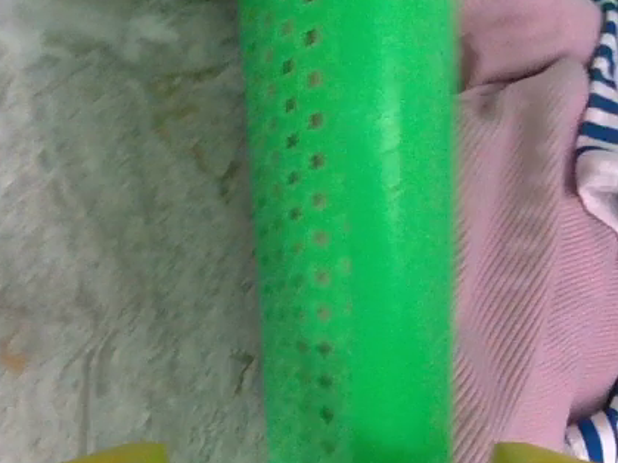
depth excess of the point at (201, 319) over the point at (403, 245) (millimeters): 93
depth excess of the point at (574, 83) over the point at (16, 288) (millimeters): 30
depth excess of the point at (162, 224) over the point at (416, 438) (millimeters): 78
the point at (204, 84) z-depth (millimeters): 155
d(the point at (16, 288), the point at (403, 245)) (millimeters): 103
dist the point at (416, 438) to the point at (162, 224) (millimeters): 98
